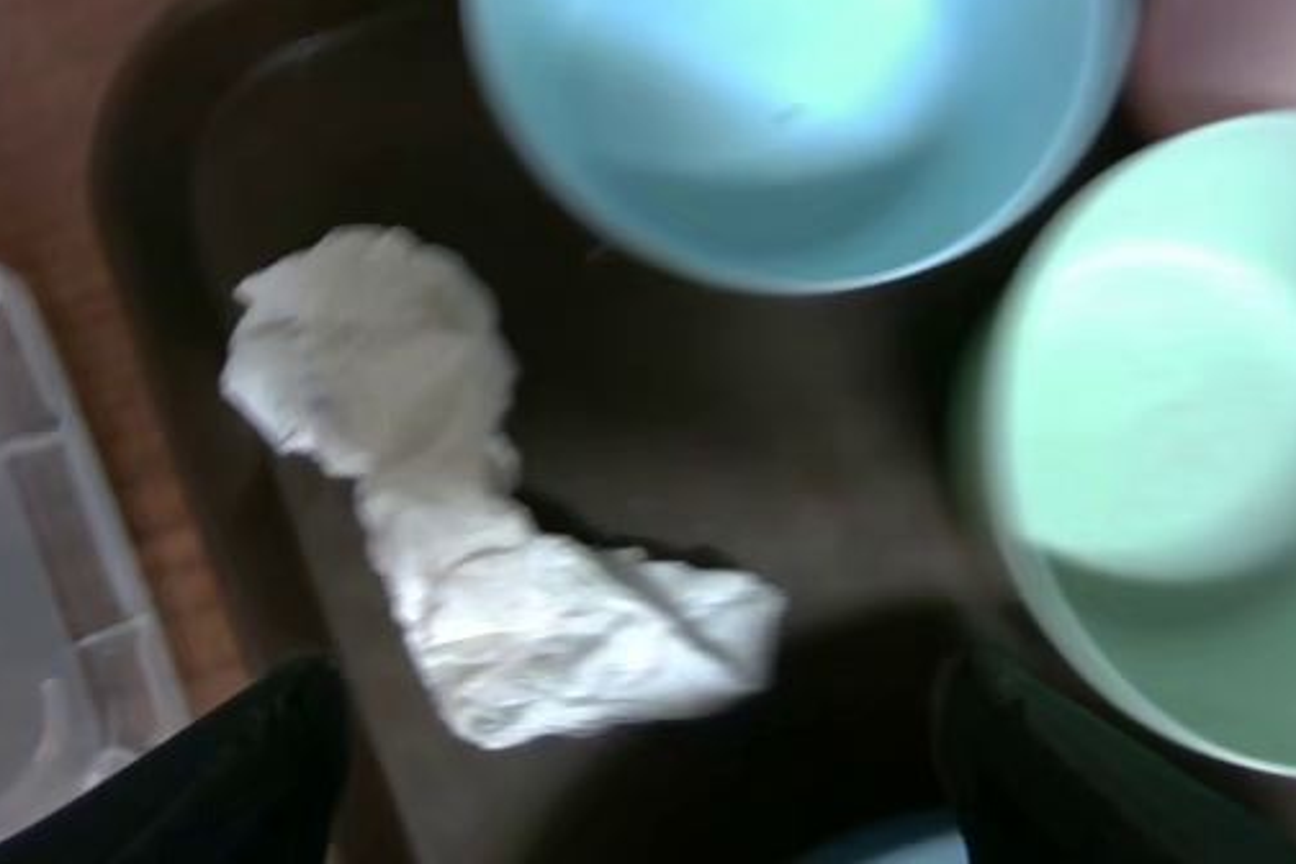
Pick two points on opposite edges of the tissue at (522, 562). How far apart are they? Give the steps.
Real size ≈ 13.1 cm
Edges: (249, 278), (671, 718)
Size in the image = √((671 - 249)² + (718 - 278)²) = 610 px
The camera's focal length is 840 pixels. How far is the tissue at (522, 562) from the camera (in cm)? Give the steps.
Depth = focal length · real size / size in the image = 840 · 13.1 / 610 = 18.0 cm
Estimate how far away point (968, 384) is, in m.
0.18
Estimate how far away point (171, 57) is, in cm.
19.7
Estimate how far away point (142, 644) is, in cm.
18.3
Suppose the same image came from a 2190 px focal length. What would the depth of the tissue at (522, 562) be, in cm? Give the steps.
Depth = focal length · real size / size in the image = 2190 · 13.1 / 610 = 47.0 cm
